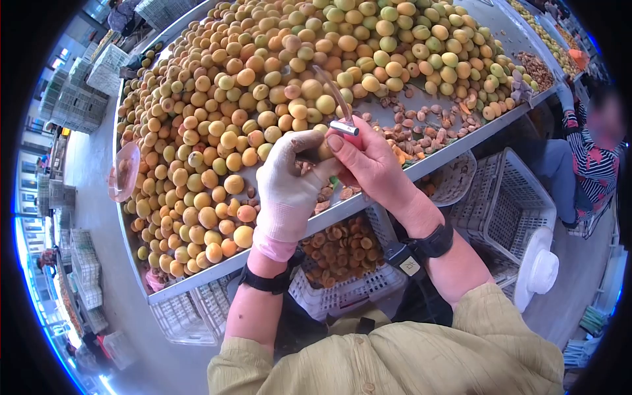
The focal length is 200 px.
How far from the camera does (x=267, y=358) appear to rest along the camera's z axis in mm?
225

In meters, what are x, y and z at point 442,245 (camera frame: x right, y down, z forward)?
(0.150, 0.059, 0.225)

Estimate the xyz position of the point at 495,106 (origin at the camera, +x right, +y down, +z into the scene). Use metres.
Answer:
(0.463, -0.254, 0.357)

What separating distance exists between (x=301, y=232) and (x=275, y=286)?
9.0 cm

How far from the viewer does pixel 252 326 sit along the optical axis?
0.236 metres

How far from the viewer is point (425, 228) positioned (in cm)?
23.0

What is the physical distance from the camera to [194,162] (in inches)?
14.03

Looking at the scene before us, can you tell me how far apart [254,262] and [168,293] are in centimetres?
34.5

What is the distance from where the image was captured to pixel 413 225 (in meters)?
0.236

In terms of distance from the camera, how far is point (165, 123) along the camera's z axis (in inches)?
14.35

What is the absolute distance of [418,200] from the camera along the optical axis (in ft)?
0.744

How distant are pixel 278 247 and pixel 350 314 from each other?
0.368m

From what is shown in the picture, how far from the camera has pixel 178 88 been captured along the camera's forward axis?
1.081ft

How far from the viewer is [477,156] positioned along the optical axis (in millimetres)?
738

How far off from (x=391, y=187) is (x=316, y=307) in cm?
54.4

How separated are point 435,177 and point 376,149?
642mm

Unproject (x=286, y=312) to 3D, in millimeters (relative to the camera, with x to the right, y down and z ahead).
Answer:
(-71, 209, 329)

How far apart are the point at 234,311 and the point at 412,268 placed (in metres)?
0.259
